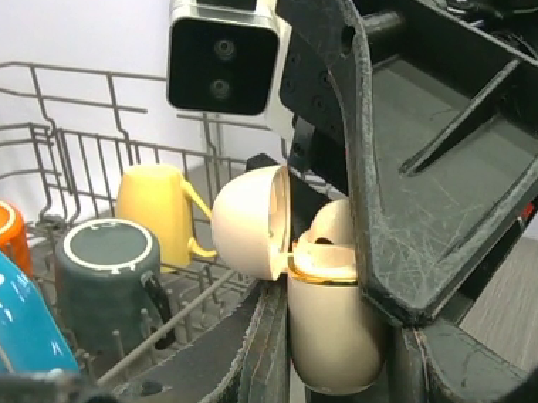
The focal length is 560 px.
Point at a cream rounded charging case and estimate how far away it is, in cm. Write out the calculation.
Location: (339, 338)
Edge pixels: (246, 174), (379, 372)
Span in pixels = sqrt((379 - 246)^2 + (372 - 174)^2) = 239 px
Actual span ≈ 5.0 cm
Depth = focal length * actual span / span in pixels = 560 * 5.0 / 239 = 11.7 cm
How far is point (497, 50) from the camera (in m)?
0.146
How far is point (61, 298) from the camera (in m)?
0.462
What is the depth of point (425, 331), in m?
0.100
